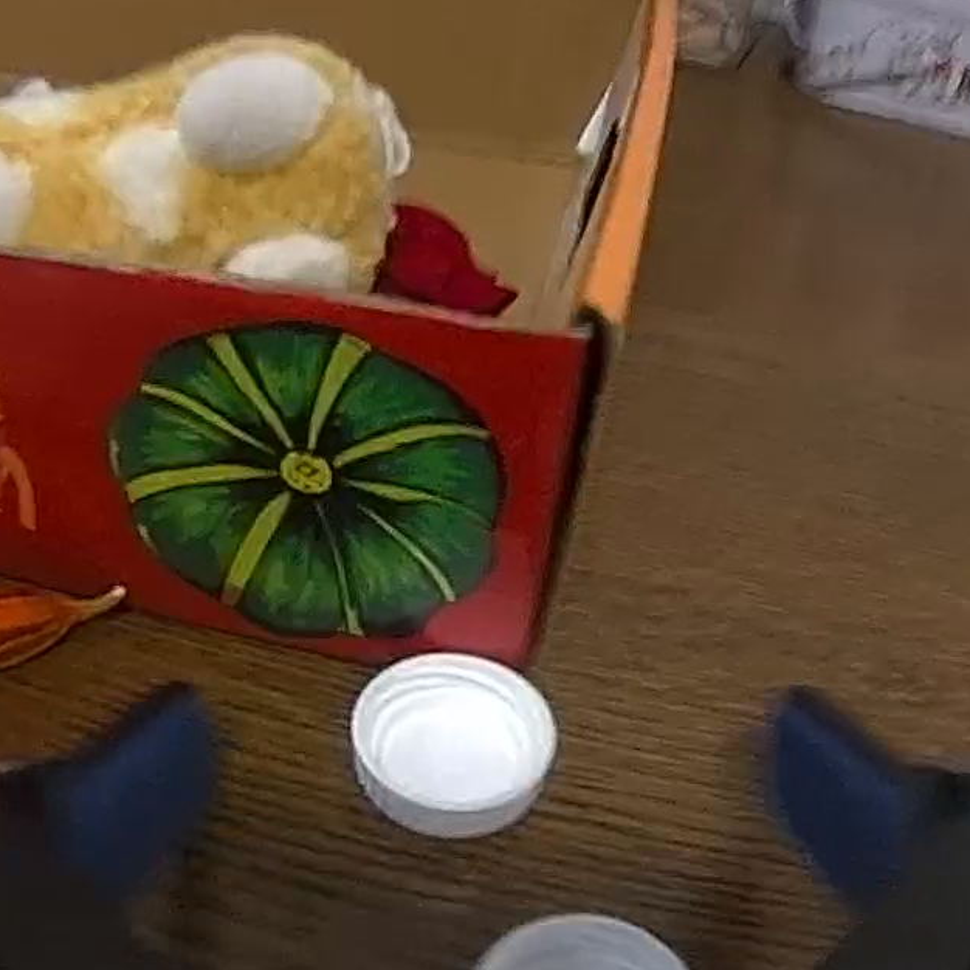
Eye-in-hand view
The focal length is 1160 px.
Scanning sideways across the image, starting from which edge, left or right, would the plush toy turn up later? right
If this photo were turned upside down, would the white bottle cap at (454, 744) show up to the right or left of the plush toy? left
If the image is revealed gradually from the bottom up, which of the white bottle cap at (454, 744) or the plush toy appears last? the plush toy
